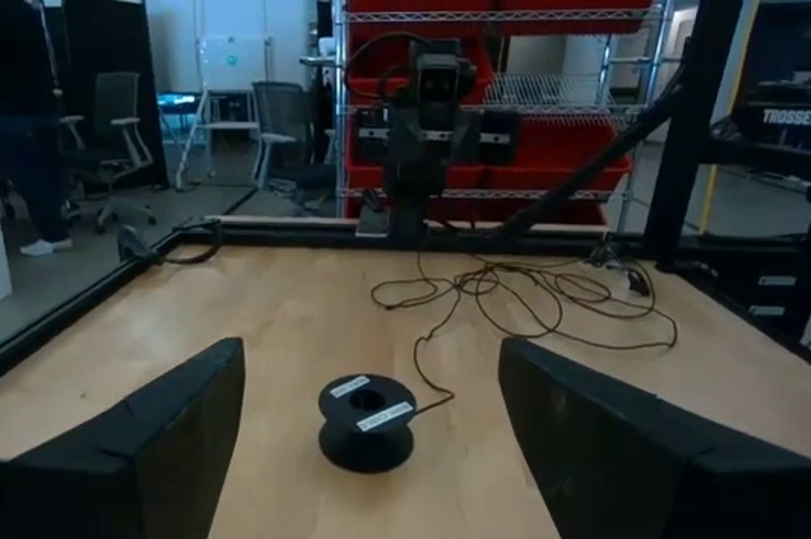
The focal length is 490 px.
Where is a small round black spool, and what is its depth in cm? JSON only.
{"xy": [370, 451], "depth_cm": 33.3}
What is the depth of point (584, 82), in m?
2.450
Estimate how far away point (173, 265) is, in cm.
69.9
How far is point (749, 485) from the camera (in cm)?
5.2
